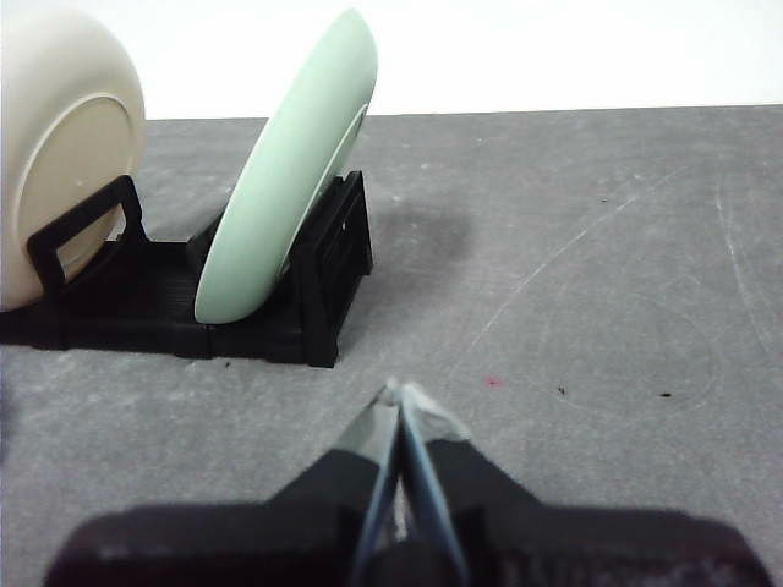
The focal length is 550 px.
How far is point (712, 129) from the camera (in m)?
0.60
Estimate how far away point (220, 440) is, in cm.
28.3
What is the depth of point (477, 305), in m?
0.37
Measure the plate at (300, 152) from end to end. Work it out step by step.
True span ≈ 17.2 cm
Opposite edges: (203, 322), (369, 31)
Span in the image = √((369 - 203)² + (322 - 31)²) = 335 px
